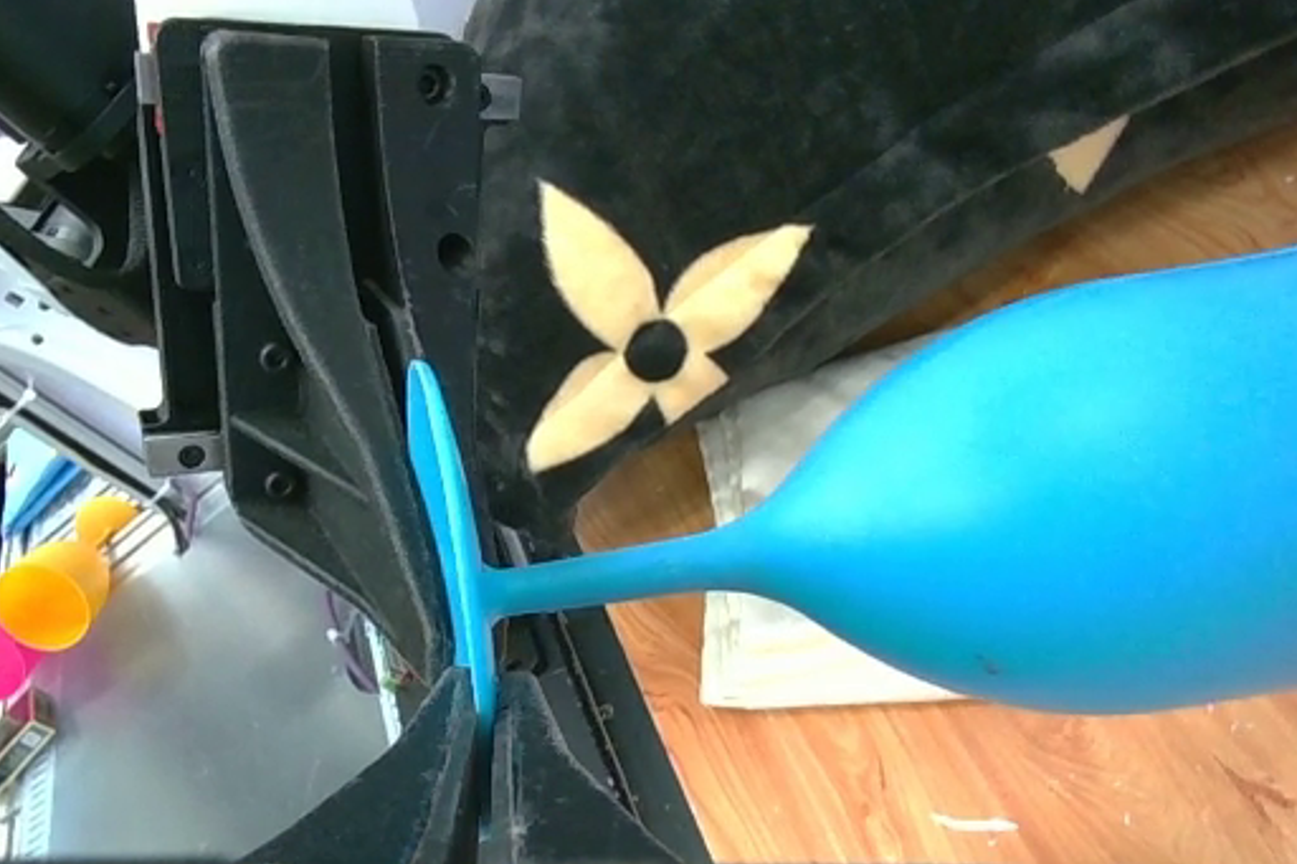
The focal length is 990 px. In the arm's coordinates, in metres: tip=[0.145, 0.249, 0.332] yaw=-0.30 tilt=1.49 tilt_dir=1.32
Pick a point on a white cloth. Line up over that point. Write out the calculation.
White cloth: at (763, 660)
Where the gripper would land: (491, 695)
Error right in the picture ≈ -0.048 m (as if seen from straight overhead; perspective puts the point's pixel right of the landing spot)
Error up in the picture ≈ 0.166 m
Picture right, in the arm's axes = (cos(yaw), sin(yaw)) = (cos(-0.30), sin(-0.30)) = (0.955, -0.296)
Picture up, in the arm's axes = (-sin(yaw), cos(yaw)) = (0.296, 0.955)
Move = error right × picture right + error up × picture up = -0.048 × (0.955, -0.296) + 0.166 × (0.296, 0.955) = (0.003, 0.173) m
New position = tip + move = (0.145, 0.249) + (0.003, 0.173) = (0.148, 0.422) m
Length of the move = √(0.003² + 0.173²) = 0.173 m
Lined up before moving (within 0.02 m)? 0.173 ≥ 0.02, so no
